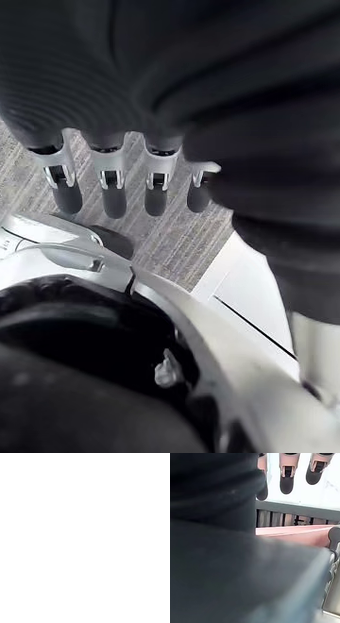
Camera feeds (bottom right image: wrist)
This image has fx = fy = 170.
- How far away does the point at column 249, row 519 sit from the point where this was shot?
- around 6.5 centimetres
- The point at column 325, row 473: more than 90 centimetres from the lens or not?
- no
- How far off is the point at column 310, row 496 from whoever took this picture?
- around 47.4 centimetres
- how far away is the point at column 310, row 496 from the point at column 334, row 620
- around 42.3 centimetres
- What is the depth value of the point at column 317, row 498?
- around 46.5 centimetres
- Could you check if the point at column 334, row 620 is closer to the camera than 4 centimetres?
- no
